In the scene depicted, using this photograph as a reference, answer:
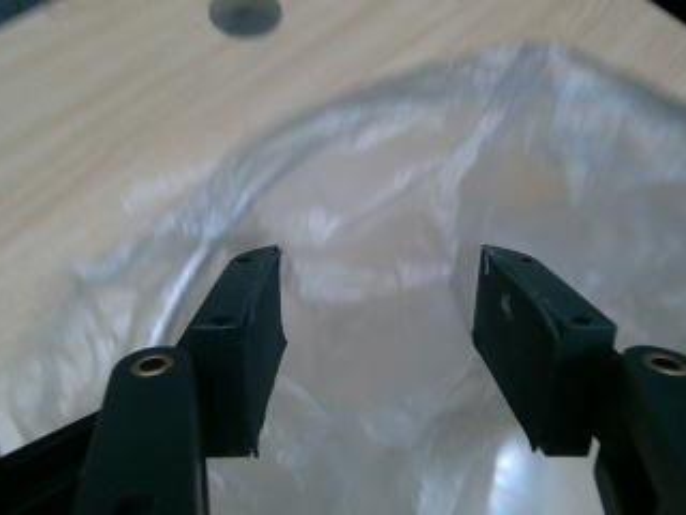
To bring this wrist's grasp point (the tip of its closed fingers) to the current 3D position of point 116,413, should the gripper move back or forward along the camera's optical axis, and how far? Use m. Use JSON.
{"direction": "back", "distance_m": 0.050}

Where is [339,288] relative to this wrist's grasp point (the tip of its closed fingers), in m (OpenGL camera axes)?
(-0.009, -0.009, -0.139)

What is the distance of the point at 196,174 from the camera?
26.7 centimetres

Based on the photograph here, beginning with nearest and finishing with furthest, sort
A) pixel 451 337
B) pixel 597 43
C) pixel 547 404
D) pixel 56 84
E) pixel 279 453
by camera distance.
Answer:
1. pixel 547 404
2. pixel 279 453
3. pixel 451 337
4. pixel 56 84
5. pixel 597 43

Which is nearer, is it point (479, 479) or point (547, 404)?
point (547, 404)

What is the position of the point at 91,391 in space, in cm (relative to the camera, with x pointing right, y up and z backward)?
(-12.0, -6.4, -21.8)

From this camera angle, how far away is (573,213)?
0.29m

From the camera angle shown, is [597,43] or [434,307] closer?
[434,307]

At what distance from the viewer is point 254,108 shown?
0.948 feet

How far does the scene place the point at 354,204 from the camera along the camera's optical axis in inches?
10.71

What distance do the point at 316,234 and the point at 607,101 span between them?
23.2 centimetres

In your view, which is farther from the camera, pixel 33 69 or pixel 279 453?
pixel 33 69

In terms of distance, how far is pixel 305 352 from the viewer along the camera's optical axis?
237 mm

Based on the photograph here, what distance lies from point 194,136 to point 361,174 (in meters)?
0.10

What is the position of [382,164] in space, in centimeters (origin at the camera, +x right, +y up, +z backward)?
(2.4, 5.7, -28.5)

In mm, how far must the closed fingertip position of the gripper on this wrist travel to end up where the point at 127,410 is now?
64

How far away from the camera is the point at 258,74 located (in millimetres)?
300

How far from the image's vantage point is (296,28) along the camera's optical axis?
0.32 meters

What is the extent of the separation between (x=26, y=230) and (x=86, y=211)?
0.03 meters

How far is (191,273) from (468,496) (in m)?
0.18

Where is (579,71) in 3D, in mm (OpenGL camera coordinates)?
(170, 133, -335)

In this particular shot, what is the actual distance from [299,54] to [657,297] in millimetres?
268

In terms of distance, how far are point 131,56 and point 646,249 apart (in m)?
0.34

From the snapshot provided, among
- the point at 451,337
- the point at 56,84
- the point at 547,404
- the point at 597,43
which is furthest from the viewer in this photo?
the point at 597,43

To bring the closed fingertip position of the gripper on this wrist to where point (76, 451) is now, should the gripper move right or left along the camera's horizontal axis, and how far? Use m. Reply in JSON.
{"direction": "left", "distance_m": 0.048}

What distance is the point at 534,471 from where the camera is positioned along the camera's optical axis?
0.23m

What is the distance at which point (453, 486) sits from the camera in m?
0.22
